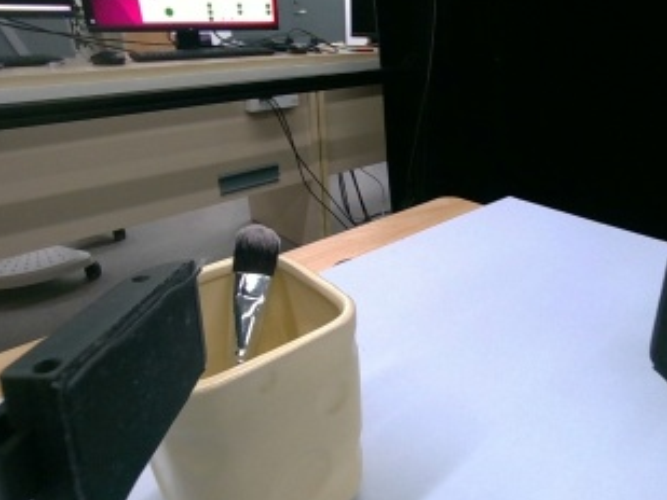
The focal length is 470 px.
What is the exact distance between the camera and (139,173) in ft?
4.43

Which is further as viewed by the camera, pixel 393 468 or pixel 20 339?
pixel 20 339

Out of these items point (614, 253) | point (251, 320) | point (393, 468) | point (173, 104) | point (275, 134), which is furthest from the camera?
point (275, 134)

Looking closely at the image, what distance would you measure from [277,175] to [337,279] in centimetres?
121.7

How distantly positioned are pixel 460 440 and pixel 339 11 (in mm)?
3220

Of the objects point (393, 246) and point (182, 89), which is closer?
point (393, 246)

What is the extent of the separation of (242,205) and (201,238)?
0.39 m

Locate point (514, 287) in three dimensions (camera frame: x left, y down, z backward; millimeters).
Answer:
(-158, 33, -396)

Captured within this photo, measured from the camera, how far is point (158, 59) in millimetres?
1427

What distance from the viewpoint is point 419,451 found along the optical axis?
25.2 cm

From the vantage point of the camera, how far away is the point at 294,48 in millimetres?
1588

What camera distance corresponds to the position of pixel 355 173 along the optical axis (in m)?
1.86

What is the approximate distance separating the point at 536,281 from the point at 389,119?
1.15 metres

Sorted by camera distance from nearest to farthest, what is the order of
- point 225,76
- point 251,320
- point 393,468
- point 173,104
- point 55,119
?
point 251,320, point 393,468, point 55,119, point 173,104, point 225,76

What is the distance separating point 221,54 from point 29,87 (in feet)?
2.27

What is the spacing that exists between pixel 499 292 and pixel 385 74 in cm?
110.9

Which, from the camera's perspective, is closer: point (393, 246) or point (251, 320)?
point (251, 320)

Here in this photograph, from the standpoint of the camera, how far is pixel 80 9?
4.857ft

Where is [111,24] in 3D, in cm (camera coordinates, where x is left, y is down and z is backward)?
(68.8, -70.3, -151.6)

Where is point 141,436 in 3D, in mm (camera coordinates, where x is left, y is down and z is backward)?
(29, 28, -73)

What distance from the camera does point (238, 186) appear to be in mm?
1538

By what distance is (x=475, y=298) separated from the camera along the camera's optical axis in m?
0.39

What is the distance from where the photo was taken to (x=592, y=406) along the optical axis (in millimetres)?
268
